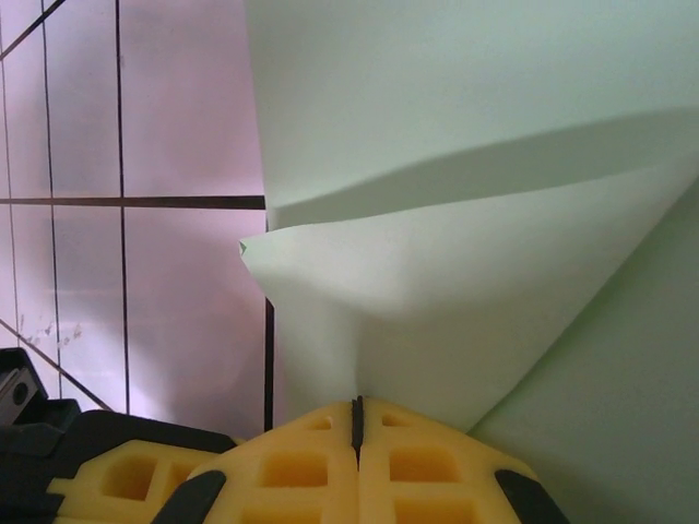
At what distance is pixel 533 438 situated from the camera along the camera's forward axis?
7.4 centimetres

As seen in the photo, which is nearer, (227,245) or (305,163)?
(305,163)

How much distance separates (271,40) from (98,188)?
0.131 meters

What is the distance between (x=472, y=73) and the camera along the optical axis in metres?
0.077

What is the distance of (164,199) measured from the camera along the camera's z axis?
0.157m

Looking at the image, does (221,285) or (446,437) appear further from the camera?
(221,285)

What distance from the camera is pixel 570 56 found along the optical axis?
6.7cm

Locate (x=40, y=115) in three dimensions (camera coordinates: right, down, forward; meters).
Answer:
(-0.181, -0.089, 0.251)

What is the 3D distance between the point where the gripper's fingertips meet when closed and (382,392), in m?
0.009

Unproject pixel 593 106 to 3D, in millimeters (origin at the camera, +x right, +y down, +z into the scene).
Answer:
(37, -24, 65)

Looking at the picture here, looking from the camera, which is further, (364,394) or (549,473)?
(364,394)

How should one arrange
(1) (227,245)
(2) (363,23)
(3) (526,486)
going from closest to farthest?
(3) (526,486) < (2) (363,23) < (1) (227,245)

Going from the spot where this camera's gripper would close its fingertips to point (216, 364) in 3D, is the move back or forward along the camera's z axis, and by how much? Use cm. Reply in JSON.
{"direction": "forward", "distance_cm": 4.8}

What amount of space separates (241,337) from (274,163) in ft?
0.174

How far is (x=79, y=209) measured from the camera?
0.218m

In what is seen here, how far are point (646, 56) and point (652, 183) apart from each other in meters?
0.018

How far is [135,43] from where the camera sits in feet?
0.536

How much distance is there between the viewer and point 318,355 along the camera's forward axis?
106 mm

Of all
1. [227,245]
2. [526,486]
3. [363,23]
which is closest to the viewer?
[526,486]

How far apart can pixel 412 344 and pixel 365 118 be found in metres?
0.049

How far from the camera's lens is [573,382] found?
70 mm

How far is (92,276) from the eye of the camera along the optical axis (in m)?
0.211

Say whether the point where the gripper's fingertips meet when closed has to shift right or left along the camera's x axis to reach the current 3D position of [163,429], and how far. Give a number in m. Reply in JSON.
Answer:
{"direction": "left", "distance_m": 0.049}

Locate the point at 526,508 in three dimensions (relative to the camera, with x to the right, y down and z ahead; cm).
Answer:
(2.3, 3.1, 5.4)

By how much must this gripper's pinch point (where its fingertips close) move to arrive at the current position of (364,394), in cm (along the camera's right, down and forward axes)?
(0.1, -0.5, 0.4)
